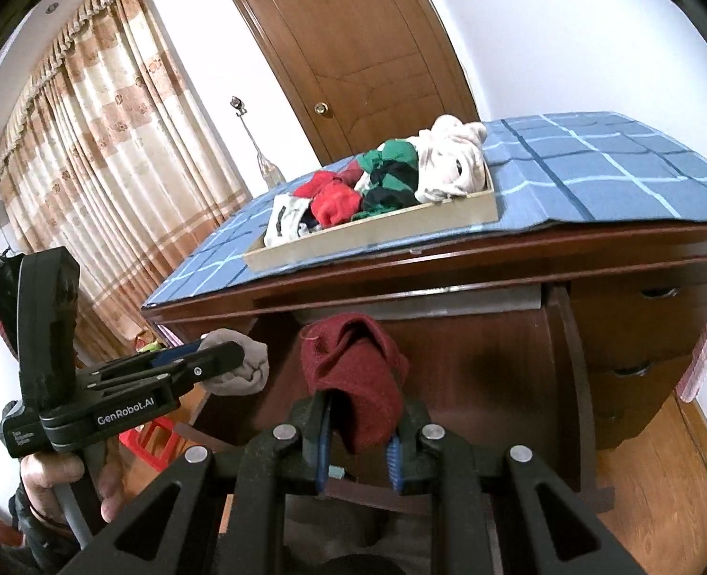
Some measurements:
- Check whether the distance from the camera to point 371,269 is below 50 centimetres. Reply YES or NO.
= YES
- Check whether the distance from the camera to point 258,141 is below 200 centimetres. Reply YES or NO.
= YES
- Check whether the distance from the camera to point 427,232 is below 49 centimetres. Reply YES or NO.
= YES
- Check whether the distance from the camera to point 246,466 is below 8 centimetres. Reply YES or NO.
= YES
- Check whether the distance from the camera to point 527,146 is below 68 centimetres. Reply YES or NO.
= YES
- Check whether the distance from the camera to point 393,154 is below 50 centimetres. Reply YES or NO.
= YES
